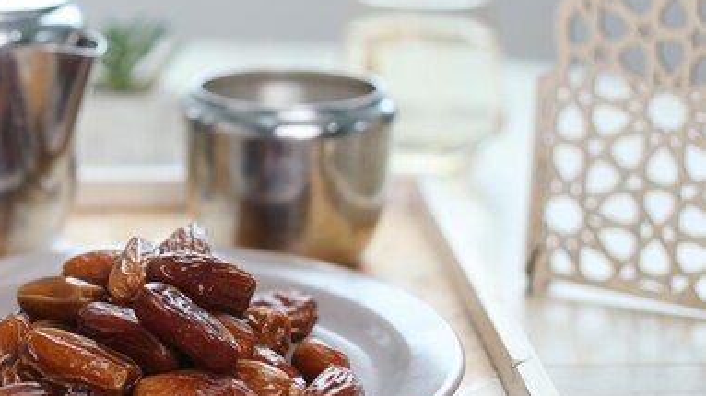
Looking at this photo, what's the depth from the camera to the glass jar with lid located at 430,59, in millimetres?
1107 mm
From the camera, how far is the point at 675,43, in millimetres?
909 mm
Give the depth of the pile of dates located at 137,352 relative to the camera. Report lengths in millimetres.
793 mm
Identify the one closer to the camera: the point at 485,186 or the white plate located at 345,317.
the white plate located at 345,317
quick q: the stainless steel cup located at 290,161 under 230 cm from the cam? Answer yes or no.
yes
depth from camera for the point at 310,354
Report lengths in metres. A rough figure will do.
0.82 m
